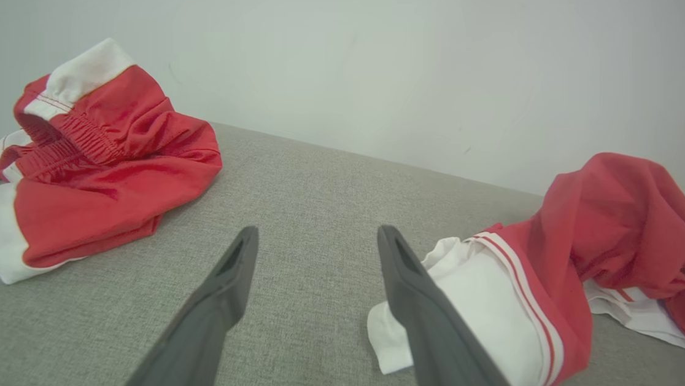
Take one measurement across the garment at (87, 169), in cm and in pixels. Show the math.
Physical size ≈ 12.7 cm
Opposite edges: (36, 80), (128, 242)
Size in the image = √((128 - 36)² + (242 - 80)²) = 186 px
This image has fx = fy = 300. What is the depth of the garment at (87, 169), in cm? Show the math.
Distance = focal length · physical size / size in the image = 300 · 12.7 / 186 = 20.5 cm
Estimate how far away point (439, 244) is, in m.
0.21
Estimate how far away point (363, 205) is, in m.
0.30
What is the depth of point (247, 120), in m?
0.59
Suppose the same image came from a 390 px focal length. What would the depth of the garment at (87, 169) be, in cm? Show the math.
Distance = focal length · physical size / size in the image = 390 · 12.7 / 186 = 26.6 cm
